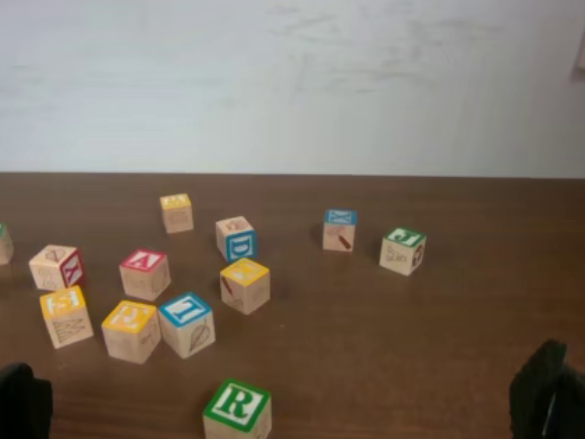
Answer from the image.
measured depth of point (22, 163)	63.4 cm.
point (364, 363) depth value	33.0 cm.
less depth (point (9, 151) vs point (566, 265))	Point (566, 265).
point (467, 279)-to-point (188, 96) depth gap	16.3 cm.
point (68, 144) z-depth	61.9 cm.
